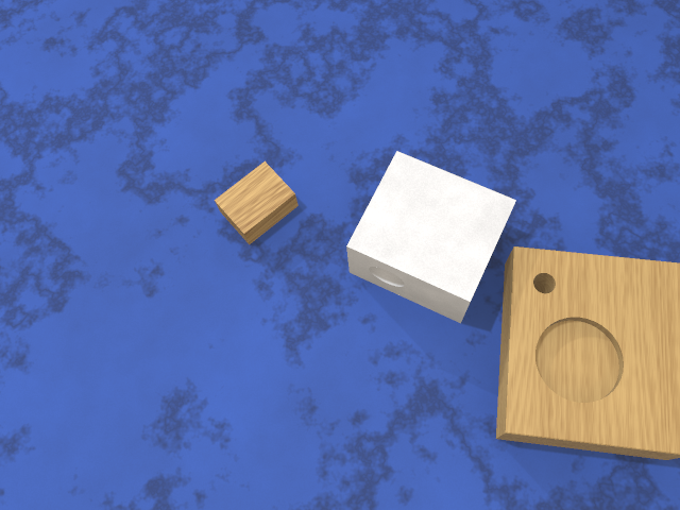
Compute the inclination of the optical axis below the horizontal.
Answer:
70°
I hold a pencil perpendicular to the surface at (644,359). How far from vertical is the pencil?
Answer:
0°
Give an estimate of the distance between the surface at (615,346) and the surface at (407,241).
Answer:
12.5 centimetres
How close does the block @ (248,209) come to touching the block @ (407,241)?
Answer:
4.9 centimetres
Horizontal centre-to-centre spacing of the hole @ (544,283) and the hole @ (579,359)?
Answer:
4.4 centimetres
